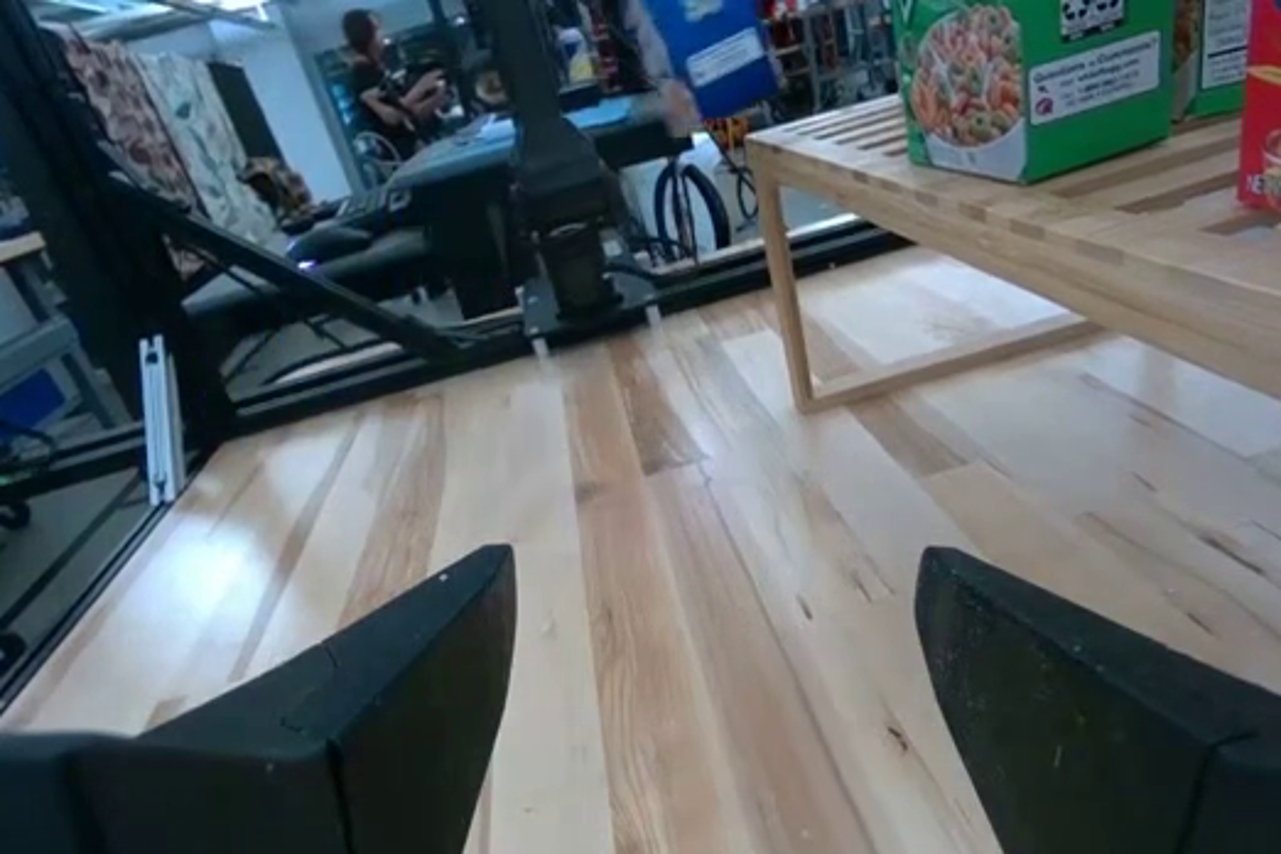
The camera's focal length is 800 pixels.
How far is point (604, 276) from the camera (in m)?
0.747
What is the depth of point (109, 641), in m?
0.474
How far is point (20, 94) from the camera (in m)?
0.603
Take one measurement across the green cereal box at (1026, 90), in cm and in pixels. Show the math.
True size ≈ 8.0 cm
Endpoints: (901, 90), (1171, 90)
Apparent size = 1171 - 901 = 270 px
